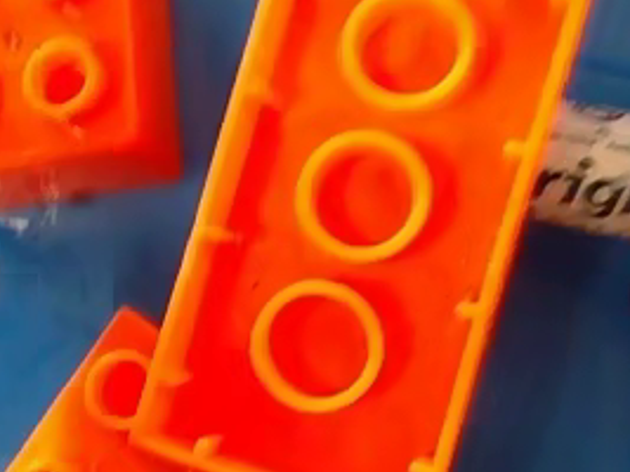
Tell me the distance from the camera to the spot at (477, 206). Its depth is about 9.1 cm.
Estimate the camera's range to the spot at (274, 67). I'd say 9.6 cm.
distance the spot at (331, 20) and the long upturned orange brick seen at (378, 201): It's about 1.9 cm.
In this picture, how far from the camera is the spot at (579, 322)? Around 11.1 cm.
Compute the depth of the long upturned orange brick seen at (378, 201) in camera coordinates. Estimated at 9.3 cm.
